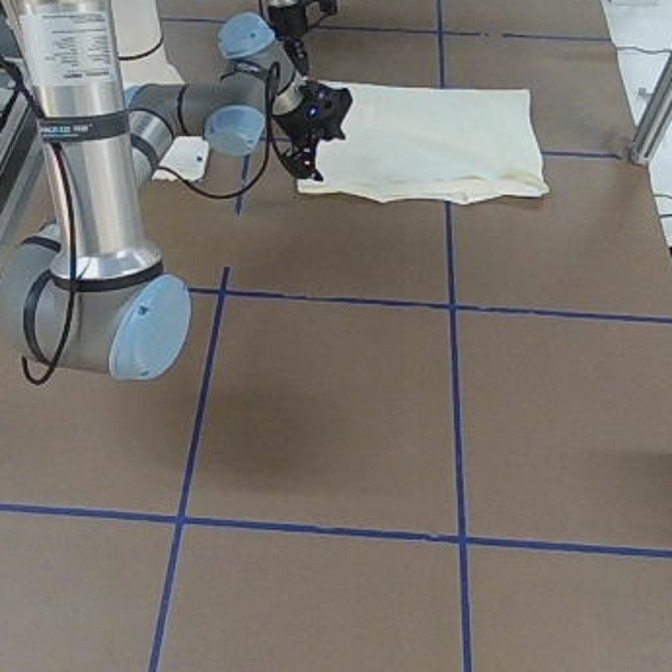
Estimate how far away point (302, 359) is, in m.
1.176
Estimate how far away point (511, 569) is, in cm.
98.3
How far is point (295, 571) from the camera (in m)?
0.980
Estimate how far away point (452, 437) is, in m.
1.096
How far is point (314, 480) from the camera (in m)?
1.057
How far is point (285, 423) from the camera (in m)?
1.109
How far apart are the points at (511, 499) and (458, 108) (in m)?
0.852
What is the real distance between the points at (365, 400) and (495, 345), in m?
0.243
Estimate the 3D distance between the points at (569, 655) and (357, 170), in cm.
91.5
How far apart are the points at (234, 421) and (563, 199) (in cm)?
76.8
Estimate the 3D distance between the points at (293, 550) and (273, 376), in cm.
28.0
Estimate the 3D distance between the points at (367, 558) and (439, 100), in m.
0.978
